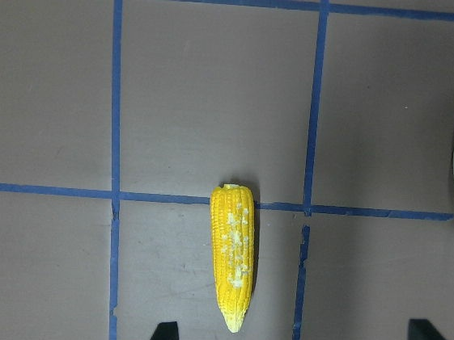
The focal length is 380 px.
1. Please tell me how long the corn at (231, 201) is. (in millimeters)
179 mm.
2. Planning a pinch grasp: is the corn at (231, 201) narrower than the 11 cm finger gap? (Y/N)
Y.
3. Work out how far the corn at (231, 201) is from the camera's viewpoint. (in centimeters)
41.9 cm.
